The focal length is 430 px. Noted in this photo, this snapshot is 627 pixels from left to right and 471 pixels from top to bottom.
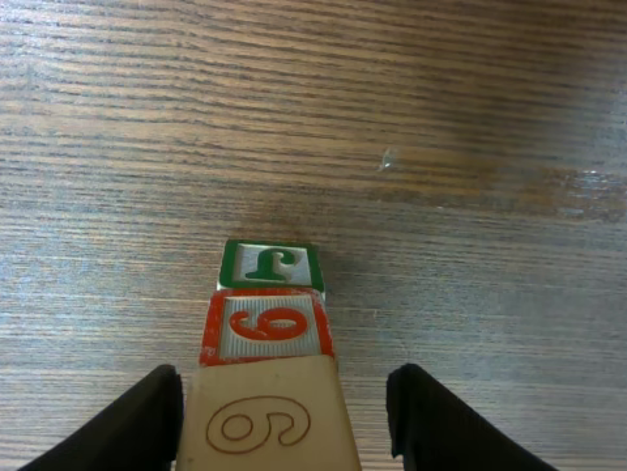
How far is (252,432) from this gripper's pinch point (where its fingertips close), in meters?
0.024

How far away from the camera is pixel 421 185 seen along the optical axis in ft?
0.456

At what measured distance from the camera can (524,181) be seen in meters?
0.142

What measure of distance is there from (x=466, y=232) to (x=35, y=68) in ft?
0.463

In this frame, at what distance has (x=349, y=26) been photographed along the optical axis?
11.6 cm

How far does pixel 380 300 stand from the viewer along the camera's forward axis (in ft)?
0.514

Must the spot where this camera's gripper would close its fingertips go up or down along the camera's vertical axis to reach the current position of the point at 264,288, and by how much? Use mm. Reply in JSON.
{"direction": "up", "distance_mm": 20}

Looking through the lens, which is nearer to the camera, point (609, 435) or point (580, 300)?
point (580, 300)

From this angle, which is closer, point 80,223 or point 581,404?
point 80,223

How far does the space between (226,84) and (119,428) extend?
92 millimetres

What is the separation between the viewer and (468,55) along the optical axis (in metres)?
0.123

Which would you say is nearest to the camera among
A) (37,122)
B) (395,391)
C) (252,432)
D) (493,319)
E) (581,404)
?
(252,432)

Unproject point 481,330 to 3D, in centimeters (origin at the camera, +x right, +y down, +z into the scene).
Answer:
(6.5, 3.7, 16.8)

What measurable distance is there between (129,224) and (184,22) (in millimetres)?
63

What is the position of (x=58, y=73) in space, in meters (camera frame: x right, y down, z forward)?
(-0.070, -0.044, 0.113)

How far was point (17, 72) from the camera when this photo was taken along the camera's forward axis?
11.1 centimetres

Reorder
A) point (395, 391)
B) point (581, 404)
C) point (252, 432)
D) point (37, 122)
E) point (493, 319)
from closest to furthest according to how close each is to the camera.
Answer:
point (252, 432), point (395, 391), point (37, 122), point (493, 319), point (581, 404)

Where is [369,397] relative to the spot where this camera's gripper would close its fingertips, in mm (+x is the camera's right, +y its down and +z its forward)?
(29, 33, 83)

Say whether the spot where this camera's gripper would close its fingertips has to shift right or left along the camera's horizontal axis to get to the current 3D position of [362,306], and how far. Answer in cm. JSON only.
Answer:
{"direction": "right", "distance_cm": 2.3}

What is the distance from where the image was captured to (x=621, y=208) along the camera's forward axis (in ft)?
0.495

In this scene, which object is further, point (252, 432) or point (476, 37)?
point (476, 37)

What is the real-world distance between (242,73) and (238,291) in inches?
2.38

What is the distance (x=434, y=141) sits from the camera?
5.24 inches

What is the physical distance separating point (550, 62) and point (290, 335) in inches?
4.29

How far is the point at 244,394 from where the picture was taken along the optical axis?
0.078 metres

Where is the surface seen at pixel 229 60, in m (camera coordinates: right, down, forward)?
(-0.023, -0.048, 0.116)

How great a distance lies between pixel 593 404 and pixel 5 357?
245 mm
